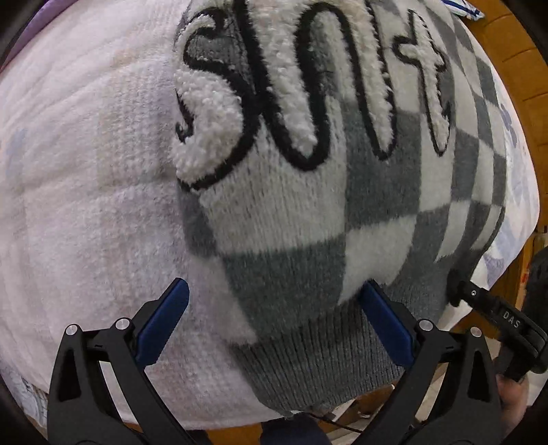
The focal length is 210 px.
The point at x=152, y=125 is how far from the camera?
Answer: 132 mm
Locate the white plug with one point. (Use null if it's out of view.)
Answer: null
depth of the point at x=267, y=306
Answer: 100 mm
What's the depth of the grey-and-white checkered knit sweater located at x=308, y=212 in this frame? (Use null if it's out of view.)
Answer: 85 mm
